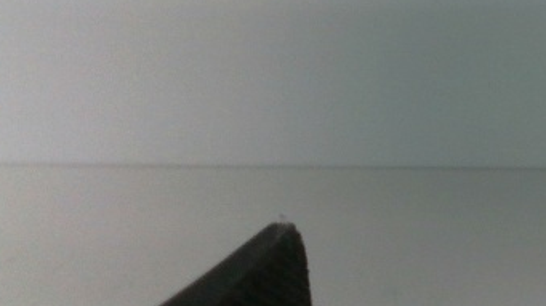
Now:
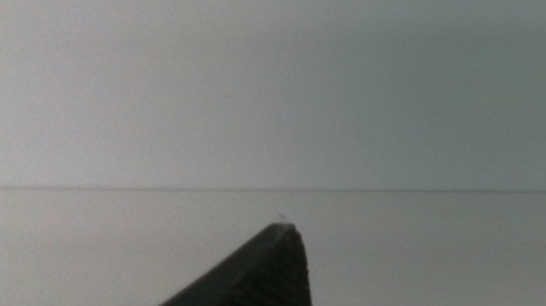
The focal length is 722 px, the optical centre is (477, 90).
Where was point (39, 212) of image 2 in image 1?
[33, 192]
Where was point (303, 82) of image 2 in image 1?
[298, 60]
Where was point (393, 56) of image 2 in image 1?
[389, 34]
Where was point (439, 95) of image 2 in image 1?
[436, 73]
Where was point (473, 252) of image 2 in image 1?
[471, 231]
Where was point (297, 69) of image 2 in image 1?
[292, 47]
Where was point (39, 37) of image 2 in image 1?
[29, 15]
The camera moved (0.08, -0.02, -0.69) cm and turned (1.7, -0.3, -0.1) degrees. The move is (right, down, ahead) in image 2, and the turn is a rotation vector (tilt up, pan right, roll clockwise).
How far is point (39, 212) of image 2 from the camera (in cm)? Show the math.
Match in image 1: (33, 192)
Lens distortion: small
Corrected for the turn = (33, 192) rotated by (-1.7, 0.3, 0.1) degrees = (36, 213)
Disparity in x = 36 - 39 = -3 px, too small to triangulate
Depth ≈ 70.6 cm
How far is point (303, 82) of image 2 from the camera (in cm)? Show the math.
Match in image 1: (298, 60)
Lens distortion: small
Corrected for the turn = (298, 60) rotated by (-1.7, 0.3, 0.1) degrees = (302, 81)
Disparity in x = 302 - 303 = -1 px, too small to triangulate
Depth ≈ 62.5 cm
